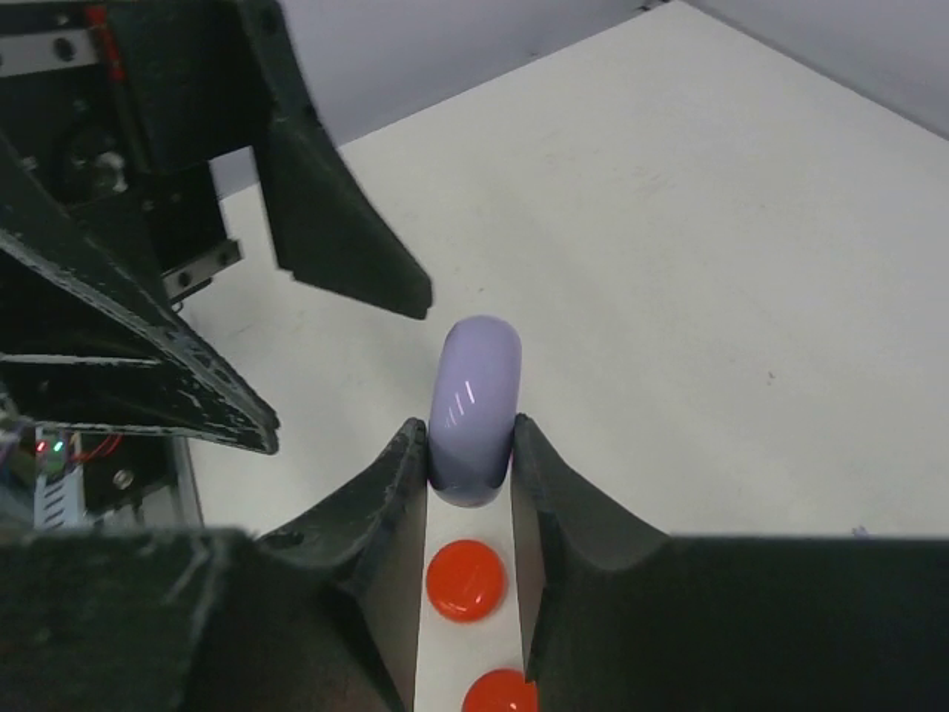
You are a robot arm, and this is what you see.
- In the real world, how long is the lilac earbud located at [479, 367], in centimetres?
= 4.6
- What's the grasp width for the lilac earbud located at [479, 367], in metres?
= 0.019
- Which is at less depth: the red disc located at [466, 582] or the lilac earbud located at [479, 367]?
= lilac earbud
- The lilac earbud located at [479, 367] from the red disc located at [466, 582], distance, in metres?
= 0.250
